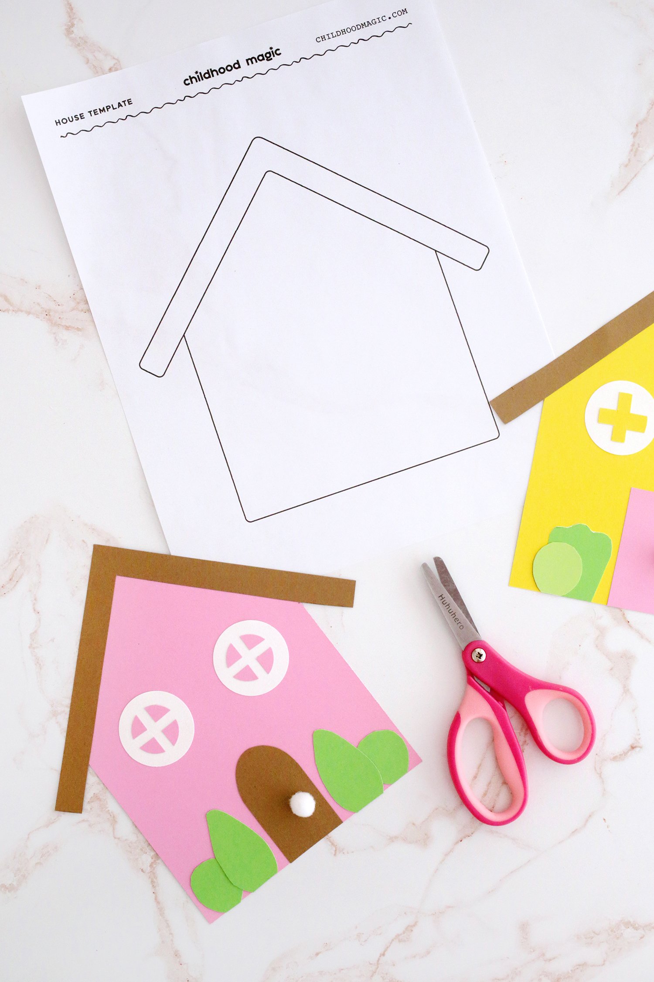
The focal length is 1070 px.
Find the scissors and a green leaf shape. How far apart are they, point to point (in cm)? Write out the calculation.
Scissors: pixel (492, 706), depth ≈ 53.0 cm
Green leaf shape: pixel (240, 851), depth ≈ 53.8 cm
Gap in the image plane ≈ 14.6 cm
Depth gap = 53.8 - 53.0 = 0.8 cm
Straight-line distance = √(gap in the image plane² + depth gap²) = √(14.6² + 0.8²) = 14.6 cm
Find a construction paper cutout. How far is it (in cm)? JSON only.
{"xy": [219, 715], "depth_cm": 53.9}
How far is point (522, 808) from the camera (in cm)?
52.5
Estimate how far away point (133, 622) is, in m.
0.538
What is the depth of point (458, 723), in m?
0.529
